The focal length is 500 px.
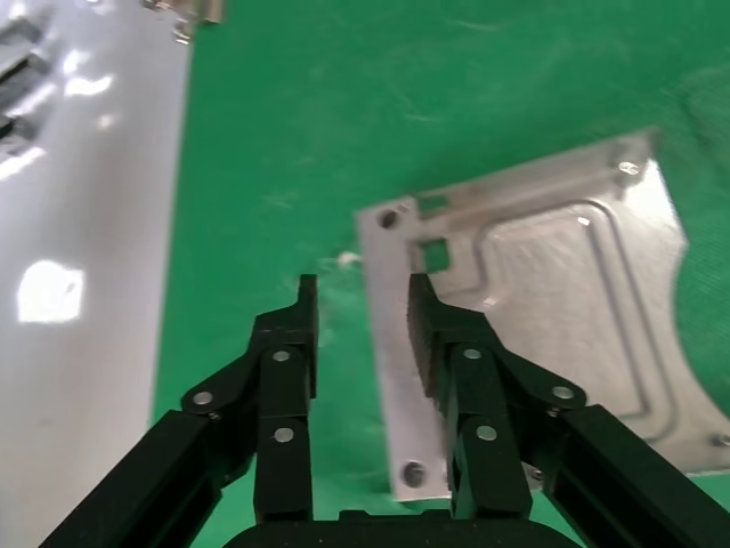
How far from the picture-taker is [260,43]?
0.918 ft

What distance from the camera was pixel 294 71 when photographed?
263mm

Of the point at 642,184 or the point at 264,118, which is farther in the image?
the point at 264,118

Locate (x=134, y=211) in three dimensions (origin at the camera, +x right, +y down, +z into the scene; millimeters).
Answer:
(-192, -52, 398)

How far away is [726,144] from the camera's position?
0.185 metres

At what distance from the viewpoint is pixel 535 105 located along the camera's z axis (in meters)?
0.213

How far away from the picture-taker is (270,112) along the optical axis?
10.19 inches

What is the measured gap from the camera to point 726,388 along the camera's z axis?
0.163 m

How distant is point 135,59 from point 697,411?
0.512m

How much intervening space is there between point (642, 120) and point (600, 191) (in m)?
0.033

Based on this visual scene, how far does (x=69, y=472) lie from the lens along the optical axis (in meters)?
0.348

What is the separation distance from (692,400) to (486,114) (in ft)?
0.435

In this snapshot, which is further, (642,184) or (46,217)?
(46,217)

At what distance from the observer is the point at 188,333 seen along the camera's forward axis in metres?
0.232

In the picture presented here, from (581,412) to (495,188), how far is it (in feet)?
0.389

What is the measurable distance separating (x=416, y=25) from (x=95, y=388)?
0.331 meters

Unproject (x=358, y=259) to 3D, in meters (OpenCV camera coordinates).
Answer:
(-0.003, -0.006, 0.216)

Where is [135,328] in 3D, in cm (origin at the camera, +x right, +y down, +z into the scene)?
(-17.4, 4.1, 36.3)

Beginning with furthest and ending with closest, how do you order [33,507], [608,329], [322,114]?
1. [33,507]
2. [322,114]
3. [608,329]

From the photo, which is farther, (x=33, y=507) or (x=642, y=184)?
(x=33, y=507)

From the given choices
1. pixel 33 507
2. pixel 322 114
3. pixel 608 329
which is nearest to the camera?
pixel 608 329

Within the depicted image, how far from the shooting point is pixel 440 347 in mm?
125

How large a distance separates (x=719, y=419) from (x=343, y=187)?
162mm
